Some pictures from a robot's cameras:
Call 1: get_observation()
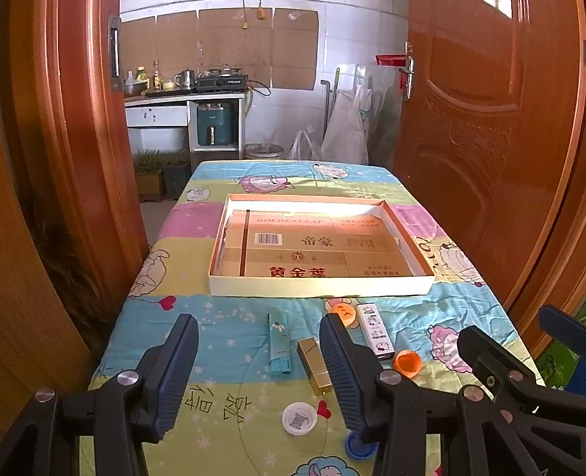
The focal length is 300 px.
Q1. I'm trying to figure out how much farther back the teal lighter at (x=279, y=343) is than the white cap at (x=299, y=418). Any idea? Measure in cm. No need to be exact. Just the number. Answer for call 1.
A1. 7

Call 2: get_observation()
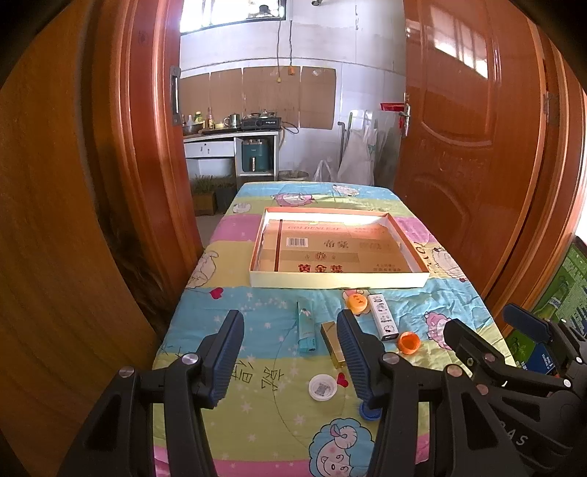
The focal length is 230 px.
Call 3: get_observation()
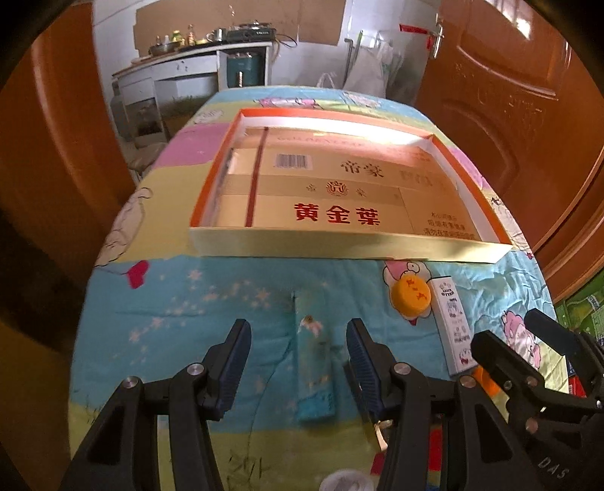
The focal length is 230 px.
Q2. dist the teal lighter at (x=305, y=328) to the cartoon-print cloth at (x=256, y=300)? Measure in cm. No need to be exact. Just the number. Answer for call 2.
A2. 8

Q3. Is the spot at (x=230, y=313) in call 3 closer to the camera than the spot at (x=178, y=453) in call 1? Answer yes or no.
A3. Yes.

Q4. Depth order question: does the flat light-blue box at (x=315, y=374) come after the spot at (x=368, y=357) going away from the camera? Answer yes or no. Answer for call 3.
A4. Yes.

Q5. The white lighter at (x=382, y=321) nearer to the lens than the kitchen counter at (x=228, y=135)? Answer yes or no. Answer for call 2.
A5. Yes.

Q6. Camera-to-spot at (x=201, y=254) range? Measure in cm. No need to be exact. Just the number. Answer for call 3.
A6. 16

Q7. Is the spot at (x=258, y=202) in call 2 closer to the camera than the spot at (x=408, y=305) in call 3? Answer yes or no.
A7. No.

